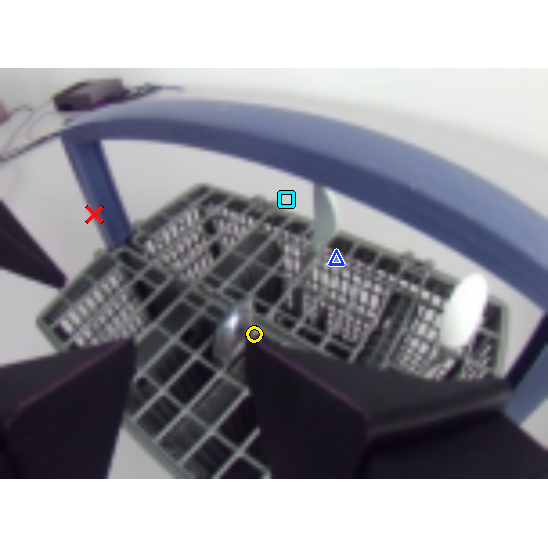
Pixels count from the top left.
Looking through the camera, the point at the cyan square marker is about 41.4 cm away.
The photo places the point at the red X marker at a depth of 17.3 cm.
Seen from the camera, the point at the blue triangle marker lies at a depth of 18.4 cm.
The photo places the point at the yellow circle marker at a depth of 15.3 cm.
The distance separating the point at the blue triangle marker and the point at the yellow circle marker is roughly 6.3 cm.
